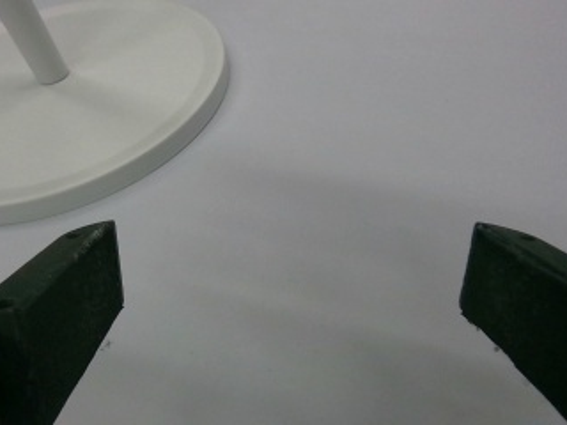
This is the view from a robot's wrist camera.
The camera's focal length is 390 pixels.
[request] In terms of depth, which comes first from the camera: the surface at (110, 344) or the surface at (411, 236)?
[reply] surface at (110, 344)
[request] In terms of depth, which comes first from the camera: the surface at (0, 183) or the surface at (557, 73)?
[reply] surface at (0, 183)
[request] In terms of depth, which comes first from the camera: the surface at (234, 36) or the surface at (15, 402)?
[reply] surface at (15, 402)
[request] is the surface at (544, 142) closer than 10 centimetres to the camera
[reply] No
